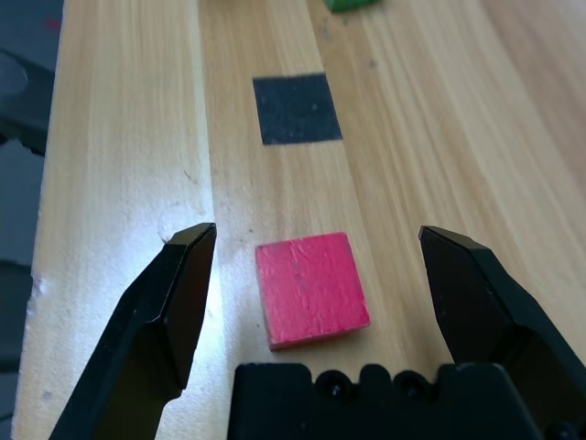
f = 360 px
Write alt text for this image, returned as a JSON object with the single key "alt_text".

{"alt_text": "View from a gripper camera of a pinkish-red block on a wooden table between two black jaws, with a black square behind it."}

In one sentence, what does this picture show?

A black gripper is positioned over a wooden table, with a pinkish-red block between its jaws, a flat black square farther back and part of a green object at the top edge.

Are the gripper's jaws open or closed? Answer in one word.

Open

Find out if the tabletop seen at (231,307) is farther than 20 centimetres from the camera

no

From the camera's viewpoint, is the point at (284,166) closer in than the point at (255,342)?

no

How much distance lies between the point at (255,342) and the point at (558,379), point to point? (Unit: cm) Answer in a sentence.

The direct distance between the point at (255,342) and the point at (558,379) works out to 11.9 centimetres.

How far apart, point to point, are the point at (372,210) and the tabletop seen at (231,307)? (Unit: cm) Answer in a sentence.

Measured point to point, the point at (372,210) and the tabletop seen at (231,307) are 8.9 centimetres apart.

